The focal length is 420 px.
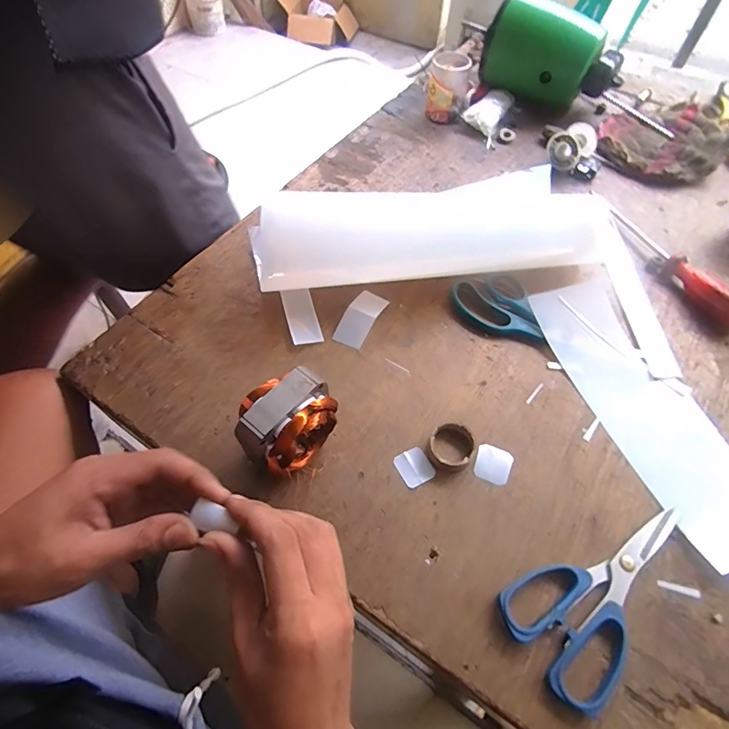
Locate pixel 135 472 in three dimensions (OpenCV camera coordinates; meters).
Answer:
(-0.136, 0.065, 0.251)

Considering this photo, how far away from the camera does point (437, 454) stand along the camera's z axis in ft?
1.217

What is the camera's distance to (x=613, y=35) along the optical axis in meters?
1.343

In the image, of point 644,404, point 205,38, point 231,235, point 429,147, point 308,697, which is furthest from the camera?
point 205,38

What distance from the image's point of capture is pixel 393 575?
0.333 meters

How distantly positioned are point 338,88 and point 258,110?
401mm

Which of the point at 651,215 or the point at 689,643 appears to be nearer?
the point at 689,643

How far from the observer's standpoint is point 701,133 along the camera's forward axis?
24.62 inches

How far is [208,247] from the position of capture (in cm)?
52.4

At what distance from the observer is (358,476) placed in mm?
373

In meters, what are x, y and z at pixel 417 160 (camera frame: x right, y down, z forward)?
(0.078, -0.300, 0.619)

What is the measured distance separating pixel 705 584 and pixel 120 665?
20.31 inches

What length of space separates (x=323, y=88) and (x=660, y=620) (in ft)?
7.584

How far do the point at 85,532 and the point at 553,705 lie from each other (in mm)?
324

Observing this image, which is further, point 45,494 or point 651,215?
point 651,215

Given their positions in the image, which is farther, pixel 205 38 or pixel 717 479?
pixel 205 38

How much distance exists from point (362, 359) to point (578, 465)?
227 millimetres

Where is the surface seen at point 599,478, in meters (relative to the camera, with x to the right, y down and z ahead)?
(0.210, 0.102, 0.376)

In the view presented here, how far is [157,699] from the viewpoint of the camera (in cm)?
38.2

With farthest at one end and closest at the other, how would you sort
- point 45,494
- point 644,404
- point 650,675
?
point 644,404 → point 650,675 → point 45,494

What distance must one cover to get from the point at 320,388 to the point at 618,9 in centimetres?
163.7

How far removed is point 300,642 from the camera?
8.30 inches

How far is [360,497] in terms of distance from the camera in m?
0.364
